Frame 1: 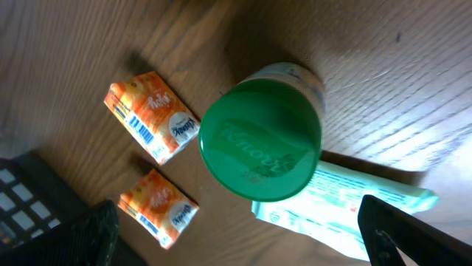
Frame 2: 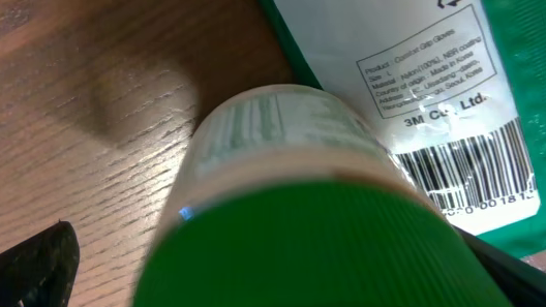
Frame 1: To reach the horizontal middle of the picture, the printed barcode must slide right.
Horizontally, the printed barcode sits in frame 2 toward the right.
